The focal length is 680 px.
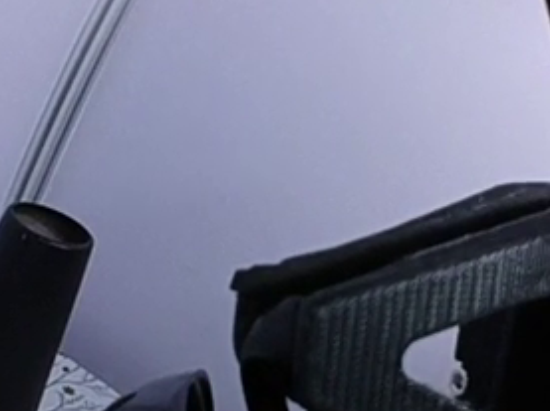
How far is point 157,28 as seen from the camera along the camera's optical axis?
0.763m

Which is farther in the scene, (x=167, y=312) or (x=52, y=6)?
(x=167, y=312)

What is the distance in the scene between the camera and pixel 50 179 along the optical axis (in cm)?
80.5

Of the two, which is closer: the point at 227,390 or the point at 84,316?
the point at 227,390

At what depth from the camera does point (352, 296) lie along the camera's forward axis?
89 mm

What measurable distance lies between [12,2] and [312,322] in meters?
0.652

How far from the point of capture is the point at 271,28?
0.720 m

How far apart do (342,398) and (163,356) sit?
704 mm

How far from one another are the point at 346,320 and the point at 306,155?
624 millimetres

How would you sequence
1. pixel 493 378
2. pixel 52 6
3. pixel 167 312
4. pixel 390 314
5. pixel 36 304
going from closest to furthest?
pixel 390 314
pixel 493 378
pixel 36 304
pixel 52 6
pixel 167 312

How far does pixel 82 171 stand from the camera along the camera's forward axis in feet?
2.604

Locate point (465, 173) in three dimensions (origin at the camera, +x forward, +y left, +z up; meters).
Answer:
(0.658, -0.190, 0.033)

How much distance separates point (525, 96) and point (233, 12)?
32.5 cm

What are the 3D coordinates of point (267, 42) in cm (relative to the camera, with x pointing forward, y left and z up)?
(72.1, 0.9, 17.6)

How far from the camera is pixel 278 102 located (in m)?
0.717

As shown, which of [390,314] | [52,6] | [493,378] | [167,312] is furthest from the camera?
[167,312]

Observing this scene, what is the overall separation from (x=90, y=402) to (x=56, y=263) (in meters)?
0.277

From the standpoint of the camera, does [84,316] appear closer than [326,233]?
No

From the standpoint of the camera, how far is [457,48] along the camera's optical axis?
65.9 cm

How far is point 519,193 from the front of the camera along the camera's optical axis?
0.421 ft

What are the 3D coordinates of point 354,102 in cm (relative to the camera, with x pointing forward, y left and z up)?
(69.2, -8.1, 10.7)

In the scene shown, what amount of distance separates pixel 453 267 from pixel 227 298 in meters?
0.657

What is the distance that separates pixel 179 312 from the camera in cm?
75.5
